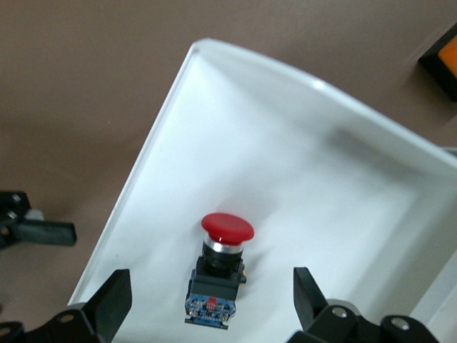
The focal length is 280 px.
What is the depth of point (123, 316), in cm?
13.8
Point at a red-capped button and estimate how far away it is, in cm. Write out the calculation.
Pixel: (227, 229)
Opposite edges: (201, 222), (252, 236)
Size in the image = sqrt((252 - 201)^2 + (236 - 222)^2) = 53 px
Actual size ≈ 3.9 cm
Depth = focal length * actual size / size in the image = 280 * 3.9 / 53 = 20.6 cm
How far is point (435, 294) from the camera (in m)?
0.205
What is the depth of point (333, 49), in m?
0.339
